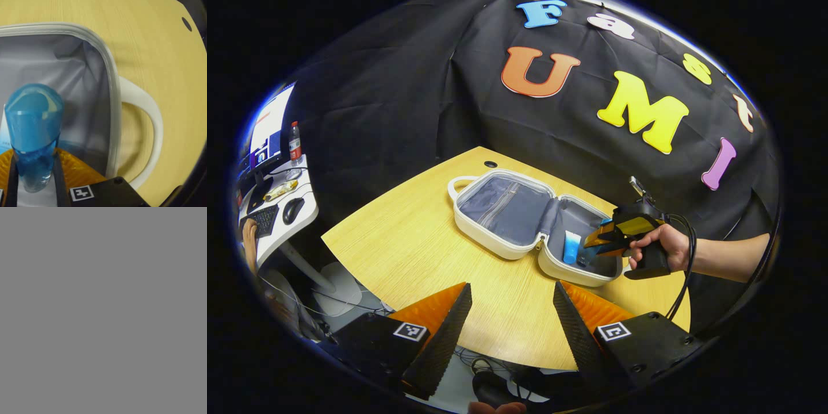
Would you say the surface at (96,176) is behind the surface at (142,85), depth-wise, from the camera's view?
No.
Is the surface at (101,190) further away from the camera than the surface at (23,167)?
No.
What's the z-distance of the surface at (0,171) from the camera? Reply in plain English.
Roughly 82 mm.
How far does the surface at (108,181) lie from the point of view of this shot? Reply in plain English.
Somewhere near 89 mm.
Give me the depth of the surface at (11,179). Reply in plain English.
Looks like 77 mm.
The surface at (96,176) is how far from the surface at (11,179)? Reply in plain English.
Roughly 58 mm in a straight line.
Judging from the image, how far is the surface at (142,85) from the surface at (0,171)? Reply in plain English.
That's roughly 249 mm.
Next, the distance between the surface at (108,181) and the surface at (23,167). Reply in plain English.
Around 70 mm.
